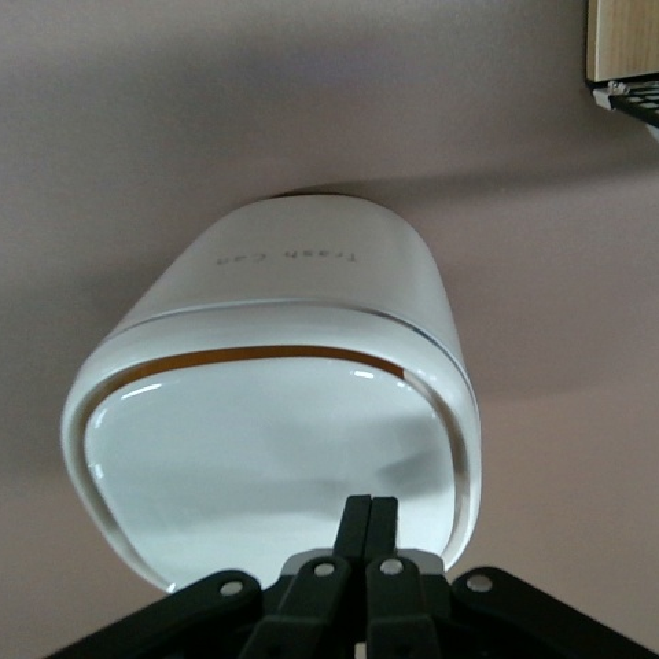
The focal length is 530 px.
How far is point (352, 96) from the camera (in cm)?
23.3
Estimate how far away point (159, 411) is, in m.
0.15
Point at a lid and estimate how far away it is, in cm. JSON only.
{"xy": [225, 466], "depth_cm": 16.1}
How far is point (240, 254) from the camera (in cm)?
18.5
